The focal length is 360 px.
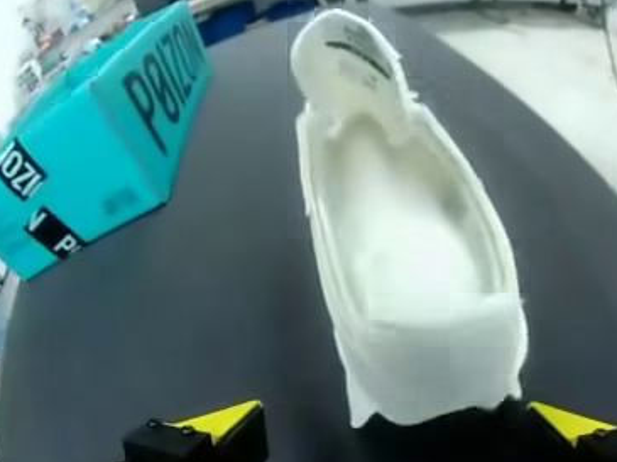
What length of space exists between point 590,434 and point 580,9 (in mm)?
4259

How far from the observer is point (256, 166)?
0.355 metres

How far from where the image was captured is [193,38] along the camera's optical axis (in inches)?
21.49

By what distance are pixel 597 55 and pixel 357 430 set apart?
10.160ft

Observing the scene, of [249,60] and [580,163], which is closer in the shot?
[580,163]

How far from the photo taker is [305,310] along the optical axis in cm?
23.2

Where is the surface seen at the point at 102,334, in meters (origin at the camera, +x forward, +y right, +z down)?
(0.279, -0.195, 0.083)

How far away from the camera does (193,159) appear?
1.335ft

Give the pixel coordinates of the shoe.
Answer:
[406,232]

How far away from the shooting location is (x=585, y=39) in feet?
6.736

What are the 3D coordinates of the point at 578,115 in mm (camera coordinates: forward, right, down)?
(1425, 1367, -675)

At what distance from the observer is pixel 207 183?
363 mm

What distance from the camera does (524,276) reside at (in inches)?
7.81

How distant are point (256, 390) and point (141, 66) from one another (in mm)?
359

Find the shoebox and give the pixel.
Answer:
(92, 139)

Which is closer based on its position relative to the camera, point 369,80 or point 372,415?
point 369,80

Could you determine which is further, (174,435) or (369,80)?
(369,80)

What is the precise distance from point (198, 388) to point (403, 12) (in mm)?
3356

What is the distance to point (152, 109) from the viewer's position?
36.8 cm
